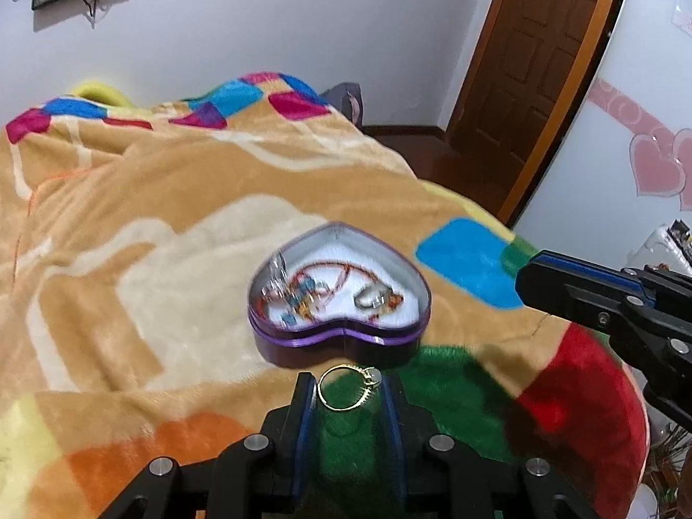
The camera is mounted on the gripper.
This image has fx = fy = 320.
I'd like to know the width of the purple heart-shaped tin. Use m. 0.100 meters
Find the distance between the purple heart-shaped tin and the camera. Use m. 0.165 meters
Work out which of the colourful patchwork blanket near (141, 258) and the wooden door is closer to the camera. The colourful patchwork blanket
